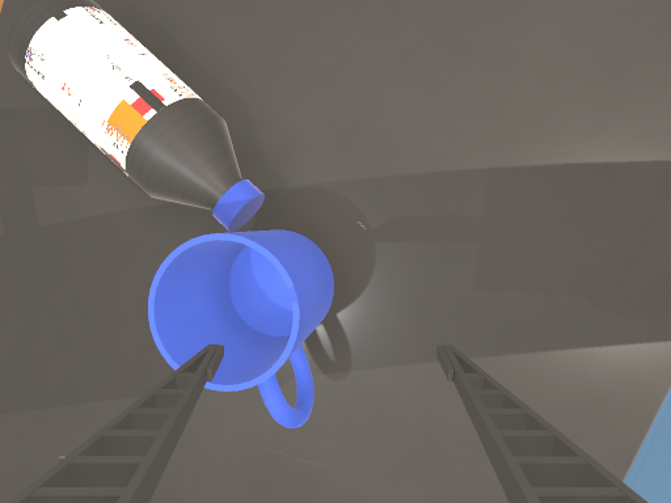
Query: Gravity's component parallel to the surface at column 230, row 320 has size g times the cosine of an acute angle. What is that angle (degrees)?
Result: 0°
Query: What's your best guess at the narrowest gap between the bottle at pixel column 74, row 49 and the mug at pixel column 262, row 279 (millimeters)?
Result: 5 millimeters
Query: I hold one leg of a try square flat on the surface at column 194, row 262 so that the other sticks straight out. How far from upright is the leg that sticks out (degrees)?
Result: 90°
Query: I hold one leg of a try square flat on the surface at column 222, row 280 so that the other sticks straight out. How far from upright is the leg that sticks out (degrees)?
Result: 90°
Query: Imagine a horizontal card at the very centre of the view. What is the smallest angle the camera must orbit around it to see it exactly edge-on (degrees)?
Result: 80°
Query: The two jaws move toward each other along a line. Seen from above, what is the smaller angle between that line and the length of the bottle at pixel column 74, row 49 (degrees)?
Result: 42°
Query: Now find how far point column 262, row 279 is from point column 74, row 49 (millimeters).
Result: 168 millimeters
